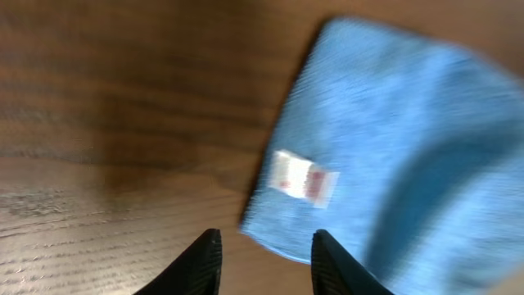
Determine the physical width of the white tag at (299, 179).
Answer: 2.3 cm
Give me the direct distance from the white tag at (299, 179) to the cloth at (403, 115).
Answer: 8.2 cm
